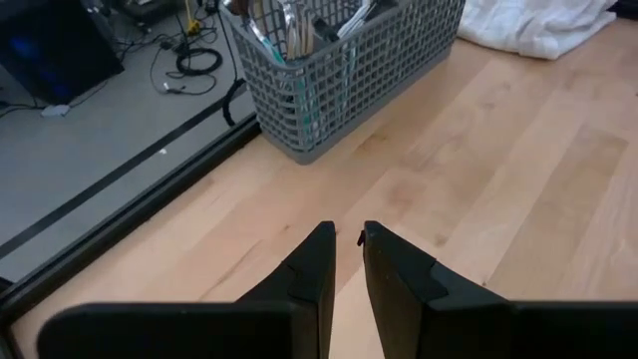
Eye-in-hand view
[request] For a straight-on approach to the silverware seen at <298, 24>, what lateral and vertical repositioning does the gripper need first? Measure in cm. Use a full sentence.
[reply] To face the silverware seen at <298, 24> head-on, the hand should translate 2.8 cm to the left and 8.5 cm up.
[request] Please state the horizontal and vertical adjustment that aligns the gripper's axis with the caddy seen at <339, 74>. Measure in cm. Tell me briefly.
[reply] Move 0.7 cm to the right and 4.7 cm up.
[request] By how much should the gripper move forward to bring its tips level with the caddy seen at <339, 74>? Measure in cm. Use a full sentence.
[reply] Measured along the approach axis, the fingertips are short of the caddy seen at <339, 74> by 24.7 cm.
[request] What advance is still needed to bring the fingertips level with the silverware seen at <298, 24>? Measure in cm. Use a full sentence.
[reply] The approach-axis offset between the TCP and the silverware seen at <298, 24> is 17.1 cm.
